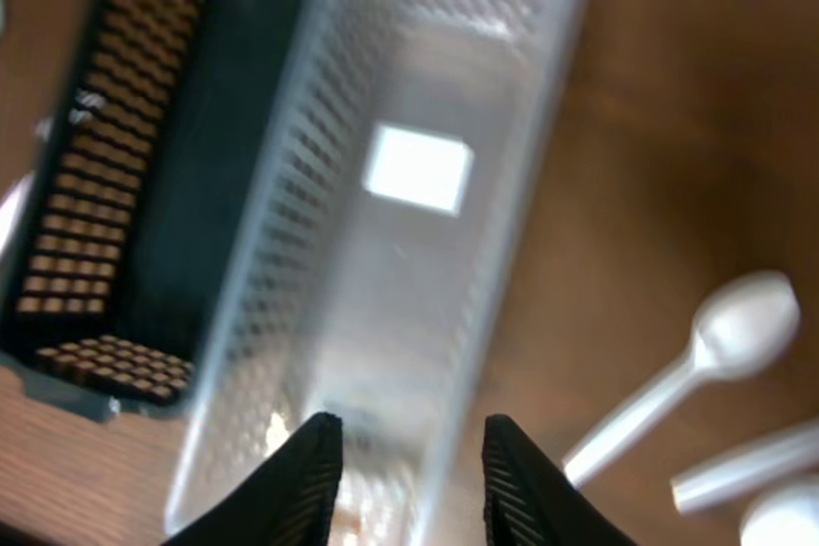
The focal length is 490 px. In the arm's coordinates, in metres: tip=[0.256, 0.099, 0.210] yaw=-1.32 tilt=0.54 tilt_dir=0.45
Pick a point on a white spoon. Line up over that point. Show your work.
White spoon: at (813, 514)
Going straight down, the gripper lands at: (450, 362)
Error right in the picture ≈ 0.209 m
Error up in the picture ≈ -0.084 m
Picture right, in the arm's axes = (cos(yaw), sin(yaw)) = (cos(-1.32), sin(-1.32)) = (0.248, -0.969)
Picture up, in the arm's axes = (-sin(yaw), cos(yaw)) = (0.969, 0.248)
Move = error right × picture right + error up × picture up = 0.209 × (0.248, -0.969) + (-0.084) × (0.969, 0.248) = (-0.030, -0.223) m
New position = tip + move = (0.256, 0.099) + (-0.030, -0.223) = (0.226, -0.124) m
Distance to move = √((-0.030)² + (-0.223)²) = 0.225 m
Already lined up (within 0.02 m)? 0.225 ≥ 0.02, so no
